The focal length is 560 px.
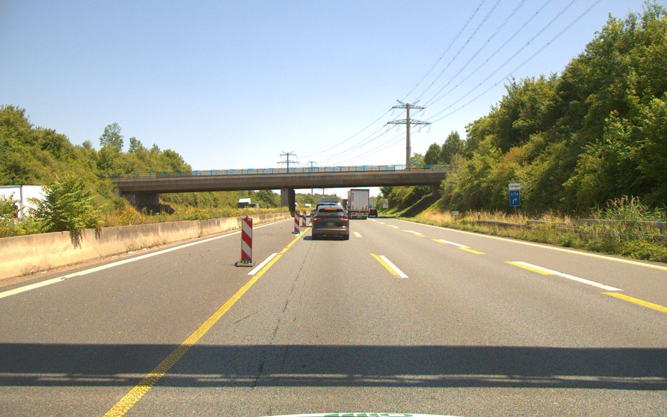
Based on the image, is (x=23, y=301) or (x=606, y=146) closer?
(x=23, y=301)

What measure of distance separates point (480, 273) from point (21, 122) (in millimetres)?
71767

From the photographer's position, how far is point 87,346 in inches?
239

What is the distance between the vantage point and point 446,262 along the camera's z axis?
1613 cm

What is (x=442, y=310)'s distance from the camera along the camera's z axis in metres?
8.50

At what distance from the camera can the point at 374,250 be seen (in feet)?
68.5

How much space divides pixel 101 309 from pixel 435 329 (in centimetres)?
486

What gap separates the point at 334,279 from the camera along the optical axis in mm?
11946

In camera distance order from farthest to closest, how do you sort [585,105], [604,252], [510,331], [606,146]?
[585,105], [606,146], [604,252], [510,331]

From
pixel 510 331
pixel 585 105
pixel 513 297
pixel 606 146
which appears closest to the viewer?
pixel 510 331

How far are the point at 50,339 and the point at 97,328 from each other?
2.43 ft

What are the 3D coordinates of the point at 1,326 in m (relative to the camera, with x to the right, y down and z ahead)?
(-4.19, 1.44, 6.96)

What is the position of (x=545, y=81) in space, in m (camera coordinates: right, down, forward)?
(21.56, -12.26, 58.47)

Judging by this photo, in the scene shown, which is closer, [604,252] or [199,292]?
[199,292]

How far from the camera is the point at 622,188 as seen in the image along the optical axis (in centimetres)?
3144

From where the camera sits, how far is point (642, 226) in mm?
19469

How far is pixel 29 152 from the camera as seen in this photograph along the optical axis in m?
66.4

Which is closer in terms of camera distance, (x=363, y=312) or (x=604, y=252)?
(x=363, y=312)

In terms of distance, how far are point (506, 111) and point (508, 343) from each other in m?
64.5

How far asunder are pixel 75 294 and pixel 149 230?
36.0 ft

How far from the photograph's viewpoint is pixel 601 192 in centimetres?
3076

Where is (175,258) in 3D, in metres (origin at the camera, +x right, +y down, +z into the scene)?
(-4.79, 1.49, 16.47)

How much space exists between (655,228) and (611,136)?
11.6 metres
